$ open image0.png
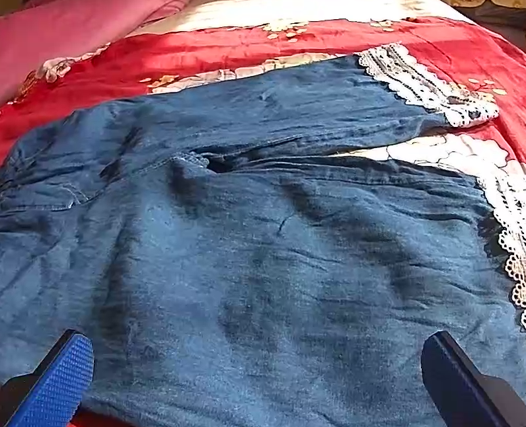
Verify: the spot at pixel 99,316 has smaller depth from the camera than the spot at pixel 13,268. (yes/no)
yes
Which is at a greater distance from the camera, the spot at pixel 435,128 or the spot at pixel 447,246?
the spot at pixel 435,128
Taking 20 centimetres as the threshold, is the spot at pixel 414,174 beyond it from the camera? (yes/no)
yes
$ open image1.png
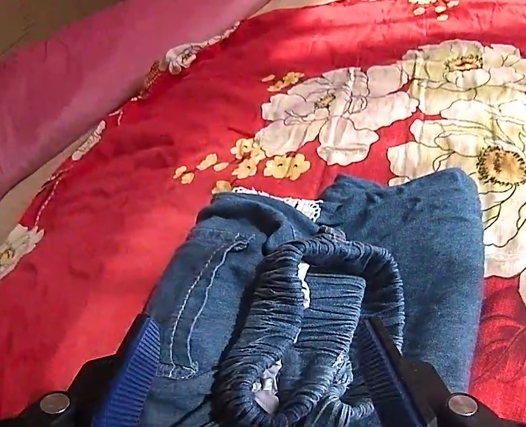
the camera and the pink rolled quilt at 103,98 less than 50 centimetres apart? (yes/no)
no
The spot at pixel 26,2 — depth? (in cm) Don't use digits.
two hundred eight centimetres
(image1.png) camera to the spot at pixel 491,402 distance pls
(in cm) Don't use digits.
sixteen centimetres
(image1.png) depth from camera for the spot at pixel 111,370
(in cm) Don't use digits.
nine centimetres
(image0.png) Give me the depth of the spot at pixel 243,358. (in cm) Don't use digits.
twenty centimetres
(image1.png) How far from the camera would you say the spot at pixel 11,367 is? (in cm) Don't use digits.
thirty-two centimetres
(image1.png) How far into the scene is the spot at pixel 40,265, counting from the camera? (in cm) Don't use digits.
forty-one centimetres
